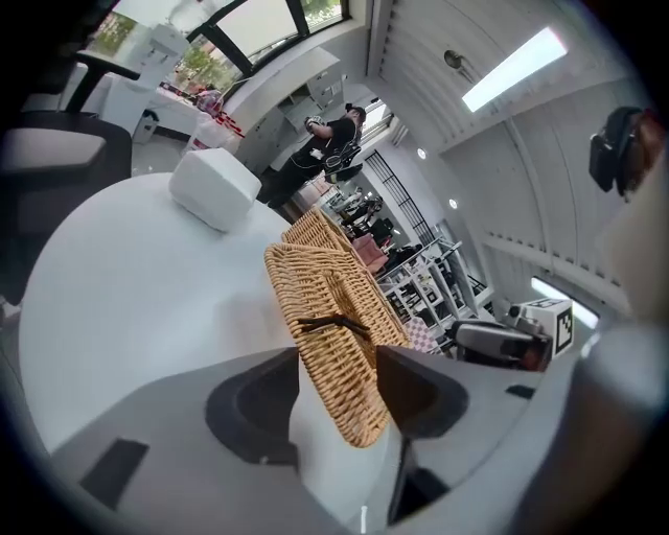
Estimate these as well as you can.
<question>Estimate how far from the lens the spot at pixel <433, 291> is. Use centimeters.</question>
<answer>I'd estimate 252.8 centimeters.</answer>
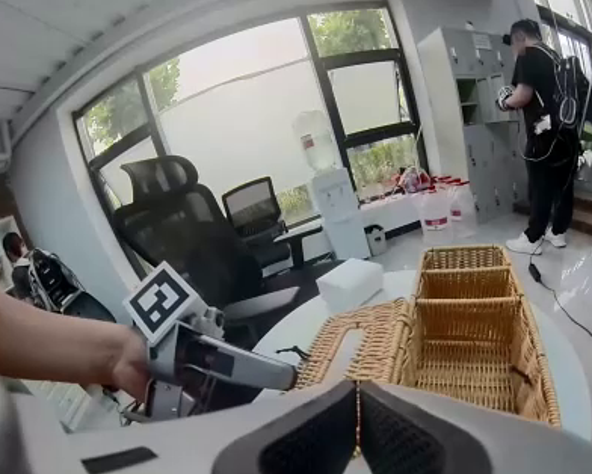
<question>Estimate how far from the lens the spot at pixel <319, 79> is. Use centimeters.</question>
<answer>I'd estimate 207.1 centimeters.</answer>
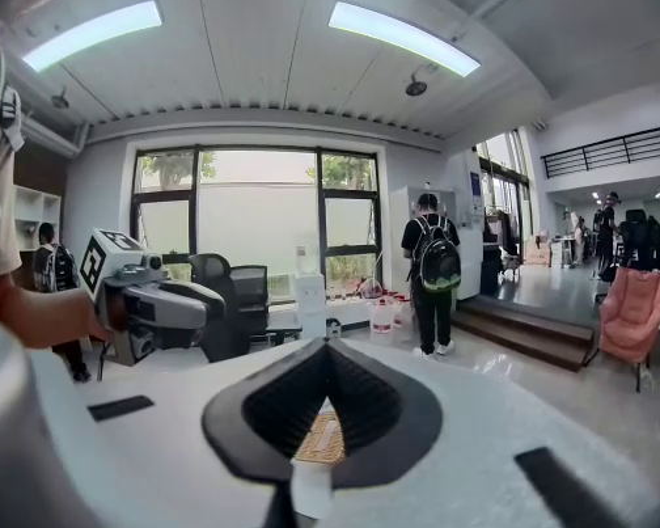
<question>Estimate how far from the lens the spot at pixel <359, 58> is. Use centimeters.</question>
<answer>I'd estimate 119.6 centimeters.</answer>
